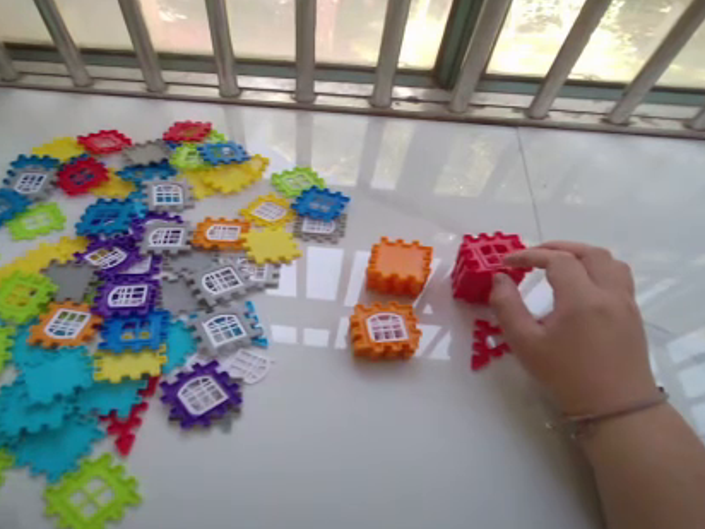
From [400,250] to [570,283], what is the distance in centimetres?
14.6

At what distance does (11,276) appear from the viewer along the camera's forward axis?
45.5cm

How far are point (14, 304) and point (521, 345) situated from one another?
16.25 inches

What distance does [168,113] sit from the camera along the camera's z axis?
665 mm

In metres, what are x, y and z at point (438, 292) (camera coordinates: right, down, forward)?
(0.078, 0.030, 0.504)

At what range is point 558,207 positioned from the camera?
2.756 feet

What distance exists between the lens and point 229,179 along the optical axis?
0.561m

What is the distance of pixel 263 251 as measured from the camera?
1.641 feet

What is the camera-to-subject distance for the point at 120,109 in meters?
0.664

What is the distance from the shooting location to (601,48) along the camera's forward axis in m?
4.373

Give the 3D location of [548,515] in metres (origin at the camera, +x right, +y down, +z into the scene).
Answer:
(0.128, 0.214, 0.389)

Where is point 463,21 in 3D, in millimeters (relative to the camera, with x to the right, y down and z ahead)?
(130, -374, 583)

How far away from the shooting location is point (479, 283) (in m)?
0.468

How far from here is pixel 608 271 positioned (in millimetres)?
396
